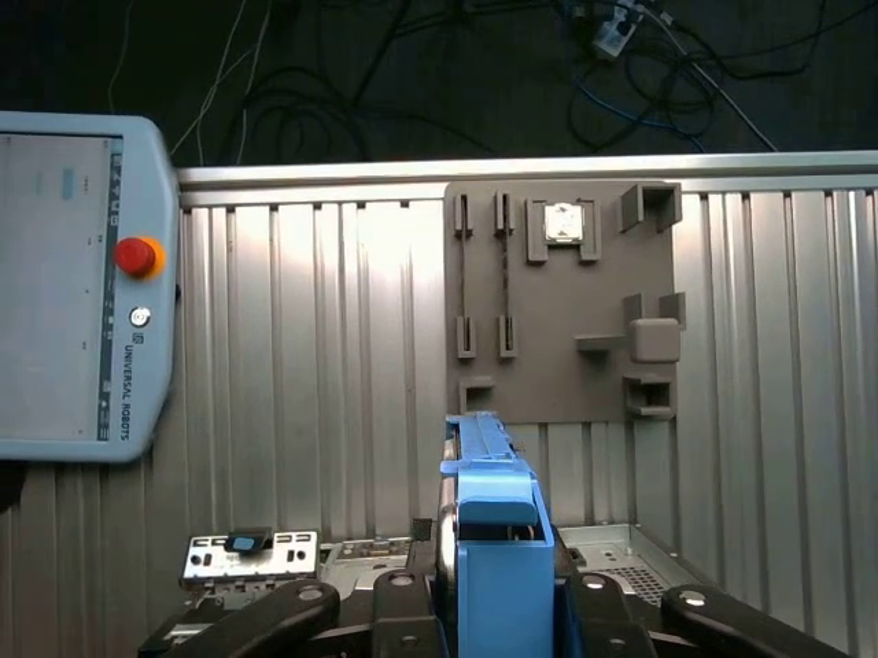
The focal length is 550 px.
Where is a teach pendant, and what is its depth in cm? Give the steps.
Position in the image: (76, 288)
Endpoints: (89, 115), (89, 462)
Apparent size = 462 - 115 = 347 px
Physical size ≈ 29.4 cm
Distance from the camera = focal length × physical size / apparent size = 550 × 29.4 / 347 = 46.6 cm
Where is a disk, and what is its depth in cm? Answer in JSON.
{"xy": [493, 509], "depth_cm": 11.4}
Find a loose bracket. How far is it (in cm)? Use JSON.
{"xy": [250, 555], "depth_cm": 35.6}
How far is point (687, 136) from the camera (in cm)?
130.2
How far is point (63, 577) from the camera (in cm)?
47.9
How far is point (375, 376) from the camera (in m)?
0.488
